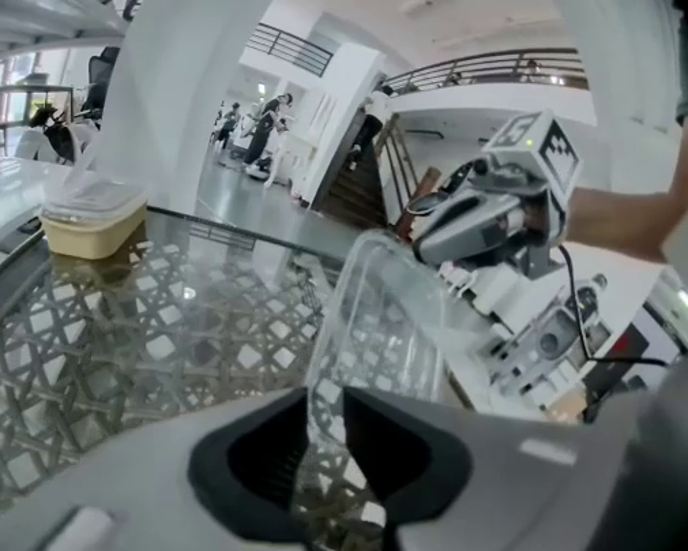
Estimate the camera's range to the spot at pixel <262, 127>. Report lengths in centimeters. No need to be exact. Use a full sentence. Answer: Measured from the camera, the spot at pixel <262, 127> is 298 cm away.
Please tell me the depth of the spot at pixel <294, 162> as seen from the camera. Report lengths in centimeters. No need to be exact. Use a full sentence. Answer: The range from the camera to the spot at pixel <294, 162> is 288 cm.
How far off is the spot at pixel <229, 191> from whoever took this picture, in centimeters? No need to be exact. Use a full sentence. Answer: Measured from the camera, the spot at pixel <229, 191> is 170 cm away.
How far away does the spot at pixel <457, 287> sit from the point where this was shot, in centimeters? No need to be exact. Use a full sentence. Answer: The depth of the spot at pixel <457, 287> is 298 cm.
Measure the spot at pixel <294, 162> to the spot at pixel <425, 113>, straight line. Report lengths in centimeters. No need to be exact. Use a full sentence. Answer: The Euclidean distance from the spot at pixel <294, 162> to the spot at pixel <425, 113> measures 264 cm.
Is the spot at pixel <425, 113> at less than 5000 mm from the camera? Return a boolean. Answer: True
